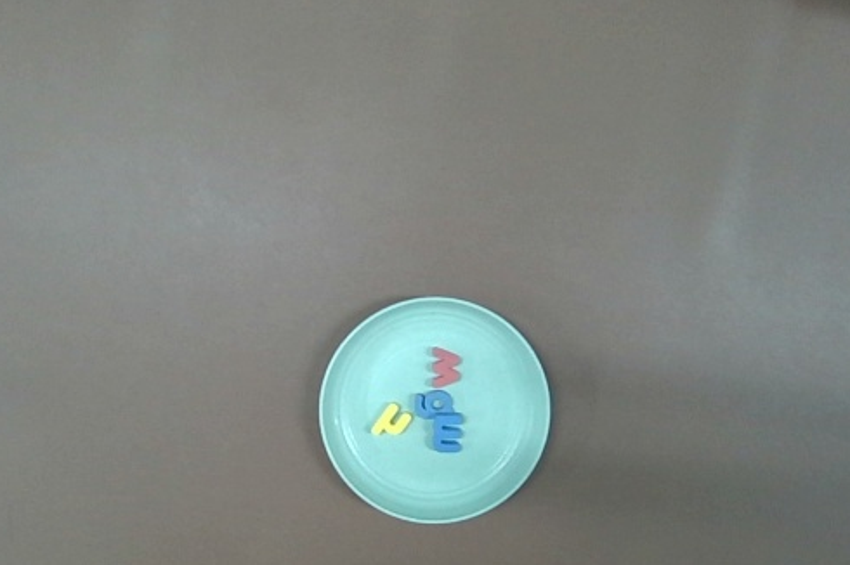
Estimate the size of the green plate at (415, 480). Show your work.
Actual size ≈ 20.1 cm
Opposite edges: (320, 410), (550, 410)
Size in the image = 550 − 320 = 230 px
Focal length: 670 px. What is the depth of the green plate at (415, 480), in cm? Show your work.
Depth = focal length × actual size / size in the image = 670 × 20.1 / 230 = 58.6 cm
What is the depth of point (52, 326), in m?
0.610
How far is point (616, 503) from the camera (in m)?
0.615
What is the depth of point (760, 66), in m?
0.574
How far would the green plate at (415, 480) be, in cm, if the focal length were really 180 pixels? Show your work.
Depth = focal length × actual size / size in the image = 180 × 20.1 / 230 = 15.7 cm
